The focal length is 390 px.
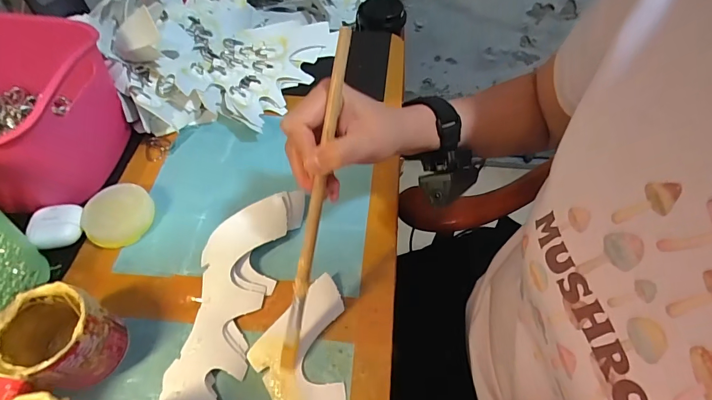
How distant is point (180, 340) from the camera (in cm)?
35.0

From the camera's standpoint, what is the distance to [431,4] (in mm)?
1054

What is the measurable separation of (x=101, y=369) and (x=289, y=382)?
0.497 ft

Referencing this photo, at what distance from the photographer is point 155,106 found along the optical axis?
18.25 inches

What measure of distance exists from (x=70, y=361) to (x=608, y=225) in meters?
0.377

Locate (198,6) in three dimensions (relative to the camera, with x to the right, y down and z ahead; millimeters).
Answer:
(-235, -289, 586)

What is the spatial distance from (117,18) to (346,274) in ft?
1.455

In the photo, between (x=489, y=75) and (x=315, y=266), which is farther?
(x=489, y=75)

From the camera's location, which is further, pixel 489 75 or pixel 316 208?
pixel 489 75

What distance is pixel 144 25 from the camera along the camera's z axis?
421 millimetres

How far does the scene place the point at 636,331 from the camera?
0.703 ft

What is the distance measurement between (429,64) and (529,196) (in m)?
0.825

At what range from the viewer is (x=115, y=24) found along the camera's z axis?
0.509 metres

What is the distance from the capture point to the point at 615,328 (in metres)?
0.224

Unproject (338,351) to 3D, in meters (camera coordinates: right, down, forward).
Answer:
(-0.015, 0.134, 0.347)

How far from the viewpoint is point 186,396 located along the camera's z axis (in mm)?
310

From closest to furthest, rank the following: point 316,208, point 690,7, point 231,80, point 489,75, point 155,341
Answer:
1. point 690,7
2. point 316,208
3. point 155,341
4. point 231,80
5. point 489,75

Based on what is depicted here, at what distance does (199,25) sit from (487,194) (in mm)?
473

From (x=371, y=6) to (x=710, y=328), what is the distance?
70.1 centimetres

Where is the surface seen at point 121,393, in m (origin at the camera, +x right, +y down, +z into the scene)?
(-0.196, 0.162, 0.327)

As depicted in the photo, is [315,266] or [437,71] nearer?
[315,266]

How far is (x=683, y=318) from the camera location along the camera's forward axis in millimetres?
198

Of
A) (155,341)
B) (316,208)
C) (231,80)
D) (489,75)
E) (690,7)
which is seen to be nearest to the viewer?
(690,7)
